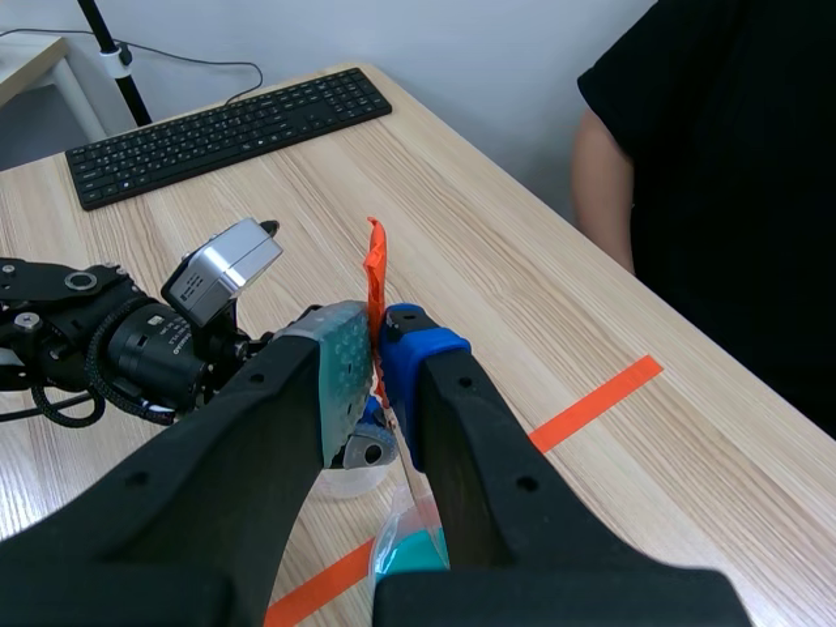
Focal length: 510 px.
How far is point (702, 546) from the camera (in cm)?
38.2
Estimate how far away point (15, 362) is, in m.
0.284
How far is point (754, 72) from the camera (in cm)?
49.9
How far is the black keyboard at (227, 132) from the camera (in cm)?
67.3
